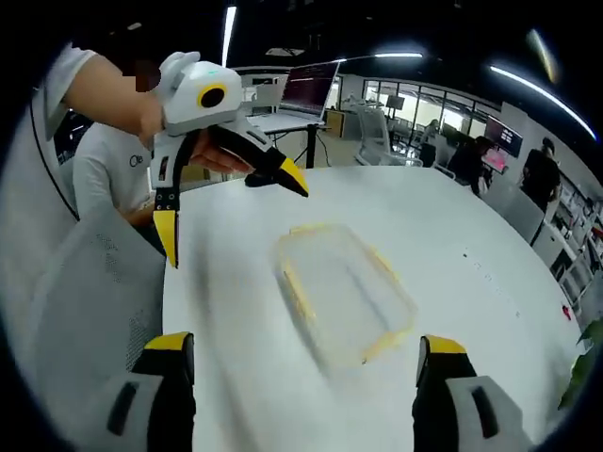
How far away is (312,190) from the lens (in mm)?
507

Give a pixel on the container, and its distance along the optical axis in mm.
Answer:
[344, 292], 276 mm

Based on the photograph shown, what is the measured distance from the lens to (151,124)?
0.464ft

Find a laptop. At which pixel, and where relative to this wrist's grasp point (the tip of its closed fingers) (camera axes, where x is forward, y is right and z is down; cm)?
(306, 89), offset (48.1, 0.5, -63.3)

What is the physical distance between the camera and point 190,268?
0.953 feet

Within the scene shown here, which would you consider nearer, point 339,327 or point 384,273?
point 339,327

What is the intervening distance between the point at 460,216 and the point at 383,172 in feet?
1.06

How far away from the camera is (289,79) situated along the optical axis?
27.15 inches

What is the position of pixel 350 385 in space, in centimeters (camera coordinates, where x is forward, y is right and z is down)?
(17.5, 5.4, 16.5)

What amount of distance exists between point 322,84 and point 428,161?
336.7 centimetres

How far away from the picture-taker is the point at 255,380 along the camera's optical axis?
6.90 inches

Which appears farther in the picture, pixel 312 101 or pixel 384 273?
pixel 312 101

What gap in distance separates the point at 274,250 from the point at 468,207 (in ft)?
2.36

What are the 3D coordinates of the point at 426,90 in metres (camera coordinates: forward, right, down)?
(3.079, 3.005, -3.610)

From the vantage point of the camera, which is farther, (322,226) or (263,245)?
(322,226)

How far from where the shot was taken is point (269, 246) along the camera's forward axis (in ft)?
1.12

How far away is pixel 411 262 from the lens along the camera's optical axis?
0.33 meters

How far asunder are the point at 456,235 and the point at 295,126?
0.57 meters

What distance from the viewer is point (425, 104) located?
129.14 inches
